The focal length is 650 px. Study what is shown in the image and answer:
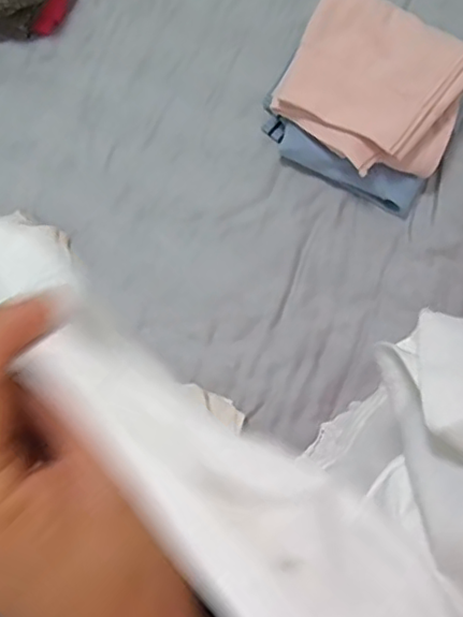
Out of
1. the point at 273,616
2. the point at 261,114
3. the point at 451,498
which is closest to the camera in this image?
the point at 273,616

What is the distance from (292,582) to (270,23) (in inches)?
33.14

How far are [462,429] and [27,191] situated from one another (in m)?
0.680

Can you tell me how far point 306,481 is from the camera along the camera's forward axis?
0.640 feet

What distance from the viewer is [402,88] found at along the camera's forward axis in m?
0.739

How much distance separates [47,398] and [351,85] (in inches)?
25.68

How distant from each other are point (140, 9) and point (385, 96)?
38.3 centimetres

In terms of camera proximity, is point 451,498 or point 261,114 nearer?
point 451,498

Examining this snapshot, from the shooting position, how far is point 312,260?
0.797m

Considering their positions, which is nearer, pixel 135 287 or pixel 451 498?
pixel 451 498

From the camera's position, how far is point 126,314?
29.56 inches

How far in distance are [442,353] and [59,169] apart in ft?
2.137

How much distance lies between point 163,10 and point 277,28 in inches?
6.42

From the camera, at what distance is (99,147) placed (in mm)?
843

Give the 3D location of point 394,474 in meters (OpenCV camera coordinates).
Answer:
(0.076, 0.077, 0.310)

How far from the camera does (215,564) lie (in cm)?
18.0

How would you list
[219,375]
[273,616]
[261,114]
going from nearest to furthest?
1. [273,616]
2. [219,375]
3. [261,114]

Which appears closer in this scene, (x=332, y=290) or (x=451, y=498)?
(x=451, y=498)

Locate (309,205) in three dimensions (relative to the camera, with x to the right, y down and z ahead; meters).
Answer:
(0.099, -0.130, 0.817)

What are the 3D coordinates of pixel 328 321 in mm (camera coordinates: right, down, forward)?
(114, 14, 778)

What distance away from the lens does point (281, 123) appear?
81.5 centimetres

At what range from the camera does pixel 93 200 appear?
81.7 centimetres

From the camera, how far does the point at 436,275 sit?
0.787 meters
